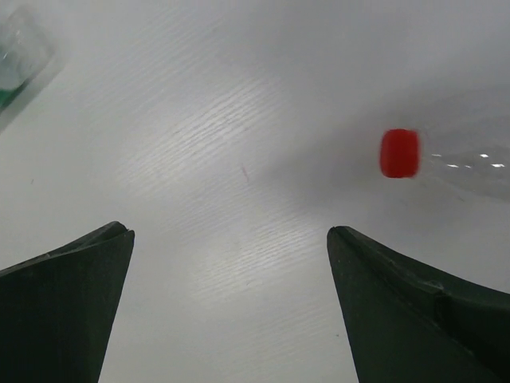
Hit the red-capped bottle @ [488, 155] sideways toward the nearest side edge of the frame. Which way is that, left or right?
right
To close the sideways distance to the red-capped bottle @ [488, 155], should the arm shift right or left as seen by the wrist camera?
right
